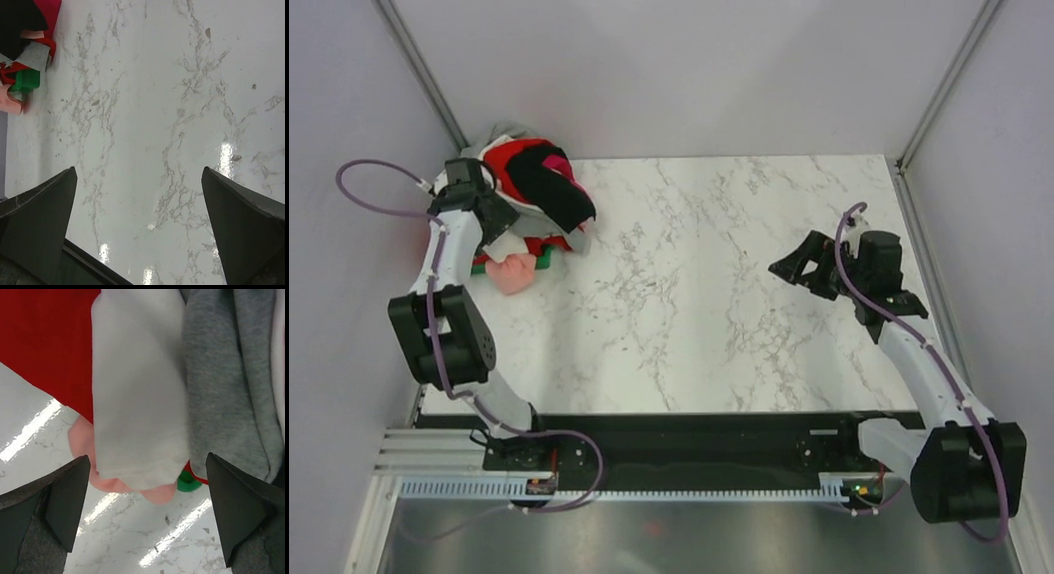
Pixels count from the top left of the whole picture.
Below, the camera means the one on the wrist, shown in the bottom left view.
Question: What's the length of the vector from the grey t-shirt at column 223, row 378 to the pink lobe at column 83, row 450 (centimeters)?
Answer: ~12.8 centimeters

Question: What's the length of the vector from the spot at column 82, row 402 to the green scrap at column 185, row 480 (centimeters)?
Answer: ~13.0 centimeters

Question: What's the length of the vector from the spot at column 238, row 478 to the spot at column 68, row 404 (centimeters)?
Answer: ~14.7 centimeters

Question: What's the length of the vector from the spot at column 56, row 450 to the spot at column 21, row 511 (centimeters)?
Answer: ~21.6 centimeters

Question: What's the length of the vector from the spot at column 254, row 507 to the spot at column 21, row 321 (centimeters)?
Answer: ~20.3 centimeters

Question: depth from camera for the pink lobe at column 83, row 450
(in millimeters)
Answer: ~203 millimeters

